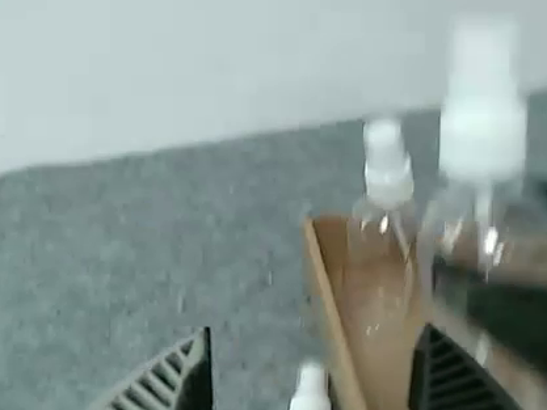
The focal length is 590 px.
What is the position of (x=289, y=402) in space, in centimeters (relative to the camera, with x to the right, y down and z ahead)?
(0.8, 10.6, 30.9)

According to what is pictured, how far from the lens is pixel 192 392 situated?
10.7cm

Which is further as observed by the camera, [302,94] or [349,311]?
[302,94]

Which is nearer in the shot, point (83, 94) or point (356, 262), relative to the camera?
point (356, 262)

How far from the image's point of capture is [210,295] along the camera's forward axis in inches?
14.72

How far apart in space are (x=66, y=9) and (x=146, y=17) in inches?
2.64

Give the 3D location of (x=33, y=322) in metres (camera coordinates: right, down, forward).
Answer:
(-0.150, 0.074, 0.366)

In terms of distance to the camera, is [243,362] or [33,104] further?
[33,104]

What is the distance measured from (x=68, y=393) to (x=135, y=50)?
0.34m

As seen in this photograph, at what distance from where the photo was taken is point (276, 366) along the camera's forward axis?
12.91 inches

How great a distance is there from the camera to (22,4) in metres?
0.52

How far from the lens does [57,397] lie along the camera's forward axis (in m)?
0.33

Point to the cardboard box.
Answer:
[337, 322]

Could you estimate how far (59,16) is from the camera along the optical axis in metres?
0.53

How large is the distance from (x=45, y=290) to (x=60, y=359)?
0.200 ft

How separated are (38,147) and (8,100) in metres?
0.05

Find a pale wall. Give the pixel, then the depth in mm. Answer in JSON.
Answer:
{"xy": [188, 34], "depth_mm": 559}

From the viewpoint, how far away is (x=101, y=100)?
590mm

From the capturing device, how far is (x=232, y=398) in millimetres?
315
